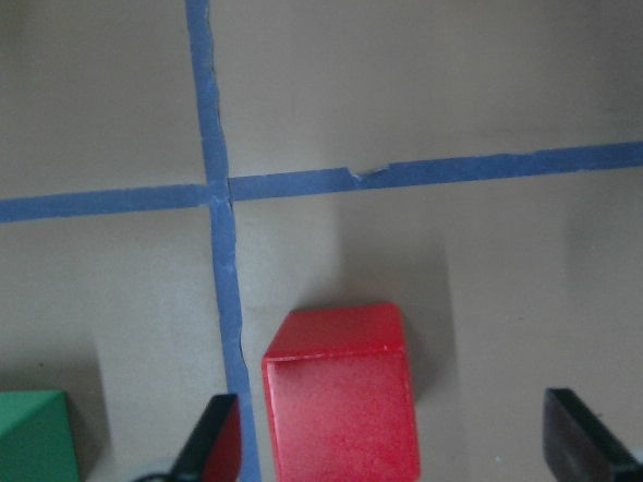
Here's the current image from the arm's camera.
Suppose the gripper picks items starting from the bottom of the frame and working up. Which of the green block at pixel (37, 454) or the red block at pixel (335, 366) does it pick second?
The red block.
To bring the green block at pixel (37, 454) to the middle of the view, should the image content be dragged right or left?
Right.
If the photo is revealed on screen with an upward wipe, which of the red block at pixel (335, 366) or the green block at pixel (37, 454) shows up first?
The green block.
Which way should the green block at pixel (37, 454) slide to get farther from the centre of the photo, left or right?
Left.
